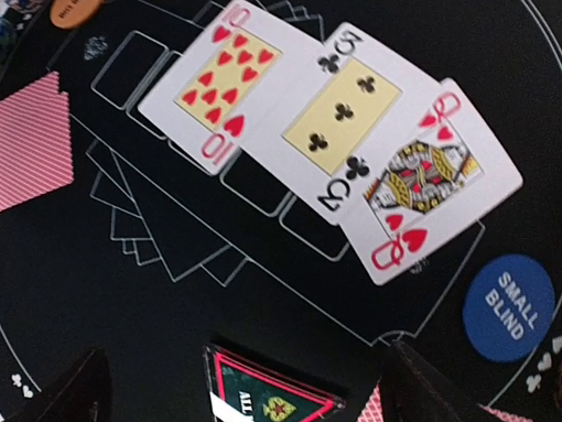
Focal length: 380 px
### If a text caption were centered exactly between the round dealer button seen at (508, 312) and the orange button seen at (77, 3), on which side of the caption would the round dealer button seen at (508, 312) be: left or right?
Right

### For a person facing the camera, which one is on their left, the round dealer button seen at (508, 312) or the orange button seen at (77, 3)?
The round dealer button

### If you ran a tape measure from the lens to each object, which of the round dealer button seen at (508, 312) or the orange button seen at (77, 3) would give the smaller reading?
The round dealer button

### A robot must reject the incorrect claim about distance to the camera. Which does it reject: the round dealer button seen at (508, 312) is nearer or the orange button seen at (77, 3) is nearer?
The orange button is nearer

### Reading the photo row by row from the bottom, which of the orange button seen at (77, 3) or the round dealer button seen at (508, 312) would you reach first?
The round dealer button

